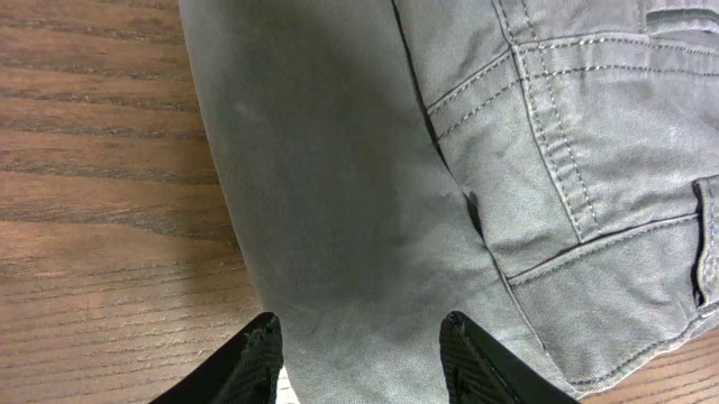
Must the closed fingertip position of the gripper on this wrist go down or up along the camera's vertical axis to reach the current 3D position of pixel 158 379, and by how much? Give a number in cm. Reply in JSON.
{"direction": "down", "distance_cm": 2.6}

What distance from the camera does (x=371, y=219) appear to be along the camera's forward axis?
12.4cm

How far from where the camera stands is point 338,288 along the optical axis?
124 mm

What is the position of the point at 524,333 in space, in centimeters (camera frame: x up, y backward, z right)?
(-4.9, -13.5, 6.0)

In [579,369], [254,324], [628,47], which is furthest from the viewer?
[579,369]

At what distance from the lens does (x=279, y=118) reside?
0.118 metres

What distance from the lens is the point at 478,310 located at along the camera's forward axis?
133 mm

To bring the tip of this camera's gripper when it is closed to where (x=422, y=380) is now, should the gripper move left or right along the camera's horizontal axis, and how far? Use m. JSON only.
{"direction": "right", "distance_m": 0.023}

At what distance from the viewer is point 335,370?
0.124 metres

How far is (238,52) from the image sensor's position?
0.379 ft

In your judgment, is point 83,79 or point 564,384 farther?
point 564,384

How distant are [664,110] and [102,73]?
0.598 ft

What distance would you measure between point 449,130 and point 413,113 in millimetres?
14

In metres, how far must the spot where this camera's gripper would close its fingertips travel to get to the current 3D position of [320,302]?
0.030

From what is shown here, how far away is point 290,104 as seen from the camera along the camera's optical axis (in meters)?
0.119

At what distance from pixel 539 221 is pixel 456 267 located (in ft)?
0.104

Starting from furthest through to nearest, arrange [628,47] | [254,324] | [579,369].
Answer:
[579,369] → [628,47] → [254,324]

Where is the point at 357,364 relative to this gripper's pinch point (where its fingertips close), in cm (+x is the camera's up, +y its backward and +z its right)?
(-2.2, -3.0, -0.1)

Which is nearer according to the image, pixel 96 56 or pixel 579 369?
pixel 96 56

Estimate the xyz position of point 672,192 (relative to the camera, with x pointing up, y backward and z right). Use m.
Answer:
(0.003, -0.120, 0.103)

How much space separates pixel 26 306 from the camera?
4.45 inches

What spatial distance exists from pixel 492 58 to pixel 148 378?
152 millimetres

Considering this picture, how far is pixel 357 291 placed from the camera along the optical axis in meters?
0.125

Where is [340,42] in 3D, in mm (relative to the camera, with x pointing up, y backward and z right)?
(54, -121, -7)

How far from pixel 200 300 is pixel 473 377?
9.3 centimetres

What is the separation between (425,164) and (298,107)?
47 millimetres
